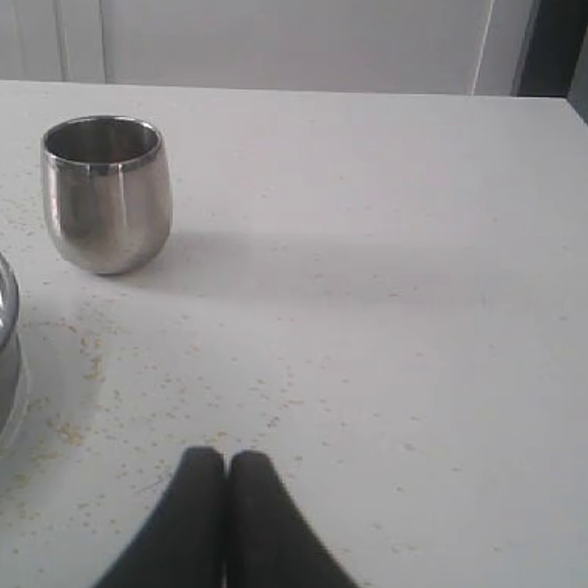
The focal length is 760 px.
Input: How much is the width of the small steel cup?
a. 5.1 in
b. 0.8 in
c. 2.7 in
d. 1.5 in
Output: c. 2.7 in
